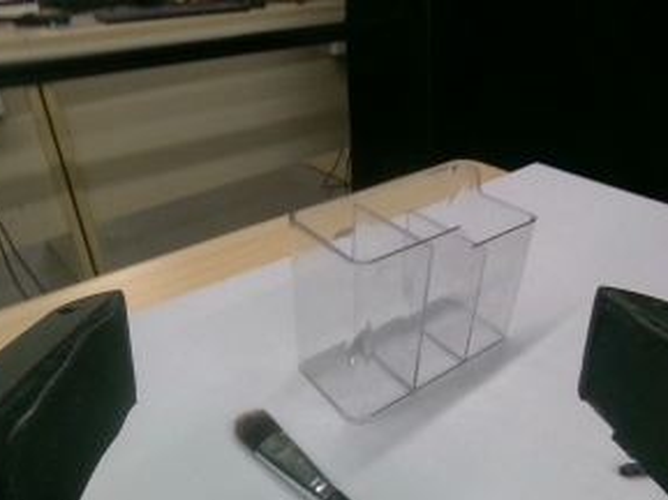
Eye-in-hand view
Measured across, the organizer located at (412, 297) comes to 13.4 cm.
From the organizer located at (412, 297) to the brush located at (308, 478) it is 9.7 cm.
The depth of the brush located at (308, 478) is 23.2 cm.
